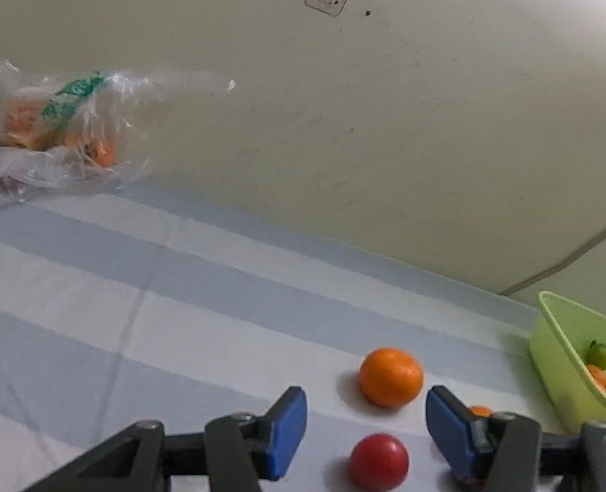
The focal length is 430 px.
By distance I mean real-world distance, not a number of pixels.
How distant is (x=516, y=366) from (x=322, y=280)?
0.192 metres

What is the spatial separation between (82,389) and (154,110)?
281 millimetres

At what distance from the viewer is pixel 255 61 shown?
373mm

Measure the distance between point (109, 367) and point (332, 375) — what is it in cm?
13.7

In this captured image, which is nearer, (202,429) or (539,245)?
(202,429)

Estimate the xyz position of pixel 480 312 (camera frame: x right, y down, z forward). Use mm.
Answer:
(184, 68, 418)

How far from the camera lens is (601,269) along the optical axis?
0.470m

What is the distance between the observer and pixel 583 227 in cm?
44.5

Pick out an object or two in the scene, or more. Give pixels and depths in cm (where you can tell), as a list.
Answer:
- striped counter [73, 304]: 24.0 cm
- orange [391, 378]: 24.0 cm
- clear bag [10, 136]
- red fruit [379, 461]: 18.4 cm

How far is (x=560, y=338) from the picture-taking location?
30.5 centimetres

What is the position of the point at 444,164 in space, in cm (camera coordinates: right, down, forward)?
(14.2, -8.6, 41.8)

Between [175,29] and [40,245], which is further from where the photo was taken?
[175,29]

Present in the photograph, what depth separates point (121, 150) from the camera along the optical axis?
0.384 meters

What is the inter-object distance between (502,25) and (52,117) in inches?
16.42

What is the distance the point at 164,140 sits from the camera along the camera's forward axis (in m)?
0.407

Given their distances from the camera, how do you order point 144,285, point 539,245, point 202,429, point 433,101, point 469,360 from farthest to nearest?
point 539,245 > point 433,101 > point 469,360 > point 144,285 > point 202,429

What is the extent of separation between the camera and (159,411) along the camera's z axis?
199 mm

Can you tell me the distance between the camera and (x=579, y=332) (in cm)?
38.7
